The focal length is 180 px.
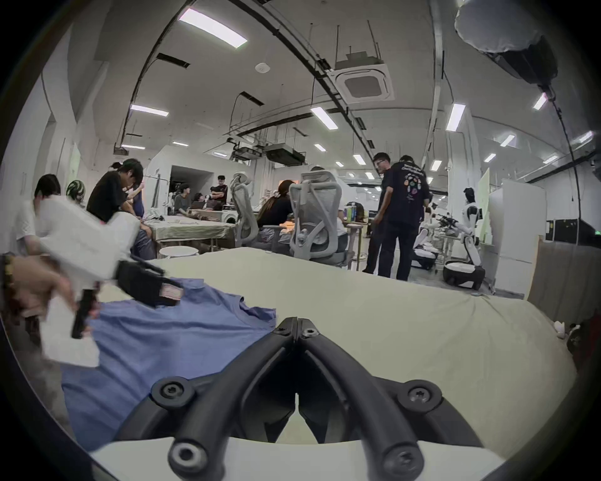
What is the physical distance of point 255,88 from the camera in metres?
4.117

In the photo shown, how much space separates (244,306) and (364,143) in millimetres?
6738

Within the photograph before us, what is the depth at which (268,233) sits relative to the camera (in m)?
1.751

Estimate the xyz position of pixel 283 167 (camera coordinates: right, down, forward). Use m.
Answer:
(-0.741, -3.218, 7.416)

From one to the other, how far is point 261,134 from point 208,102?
2.746 meters

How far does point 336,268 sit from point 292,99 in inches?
234.52

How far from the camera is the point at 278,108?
5.084 meters

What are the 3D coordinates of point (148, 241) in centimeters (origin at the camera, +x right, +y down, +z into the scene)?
(-134.8, 1.0, 120.5)

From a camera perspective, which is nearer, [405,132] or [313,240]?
[313,240]

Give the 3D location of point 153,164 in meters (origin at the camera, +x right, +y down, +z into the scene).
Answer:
(-5.325, -2.763, 4.592)

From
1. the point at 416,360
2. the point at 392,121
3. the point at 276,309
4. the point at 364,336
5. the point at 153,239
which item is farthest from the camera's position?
the point at 392,121

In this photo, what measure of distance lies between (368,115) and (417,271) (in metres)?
5.575

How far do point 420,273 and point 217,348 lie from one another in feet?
10.832

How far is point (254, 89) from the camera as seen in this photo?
418.1cm

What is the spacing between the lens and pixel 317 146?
696.9cm

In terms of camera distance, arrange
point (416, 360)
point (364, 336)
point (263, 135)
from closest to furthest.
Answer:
point (416, 360) → point (364, 336) → point (263, 135)

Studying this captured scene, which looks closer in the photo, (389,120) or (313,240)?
(313,240)

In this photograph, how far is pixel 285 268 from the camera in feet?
2.960

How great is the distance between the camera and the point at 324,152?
7.034 metres

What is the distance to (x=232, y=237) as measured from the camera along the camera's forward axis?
6.616ft

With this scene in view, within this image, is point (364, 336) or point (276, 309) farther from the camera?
point (276, 309)

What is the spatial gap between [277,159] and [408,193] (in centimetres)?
645.3

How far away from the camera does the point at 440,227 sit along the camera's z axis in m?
2.653
